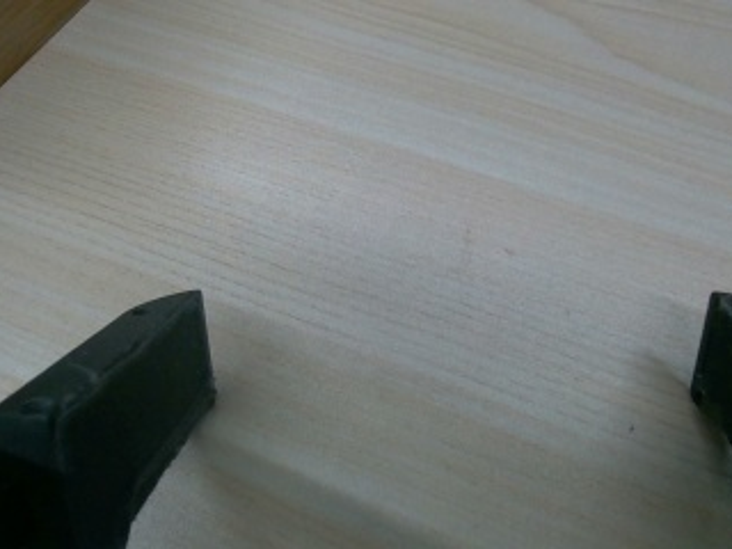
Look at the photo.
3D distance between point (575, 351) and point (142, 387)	8cm
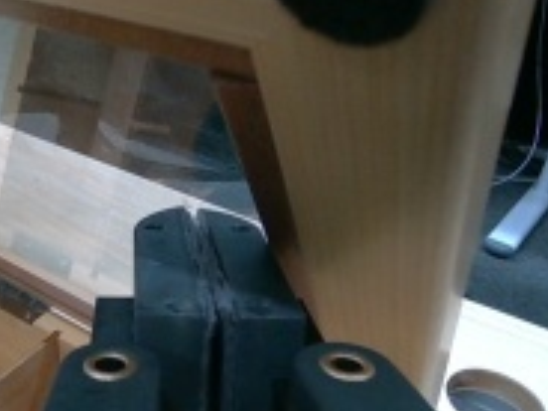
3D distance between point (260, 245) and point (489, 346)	35cm
